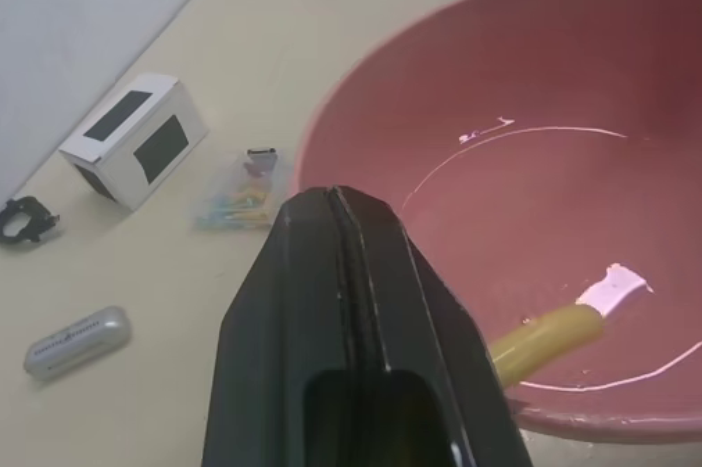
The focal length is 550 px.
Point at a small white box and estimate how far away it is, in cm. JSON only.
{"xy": [131, 136], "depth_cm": 47.1}
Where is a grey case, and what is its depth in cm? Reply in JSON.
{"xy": [78, 340], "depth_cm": 38.0}
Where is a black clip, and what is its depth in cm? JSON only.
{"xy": [22, 221], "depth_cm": 53.6}
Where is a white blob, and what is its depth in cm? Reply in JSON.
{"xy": [612, 284], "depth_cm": 15.6}
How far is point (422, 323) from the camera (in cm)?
6.2
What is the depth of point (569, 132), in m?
0.201
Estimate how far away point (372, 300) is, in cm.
6.3
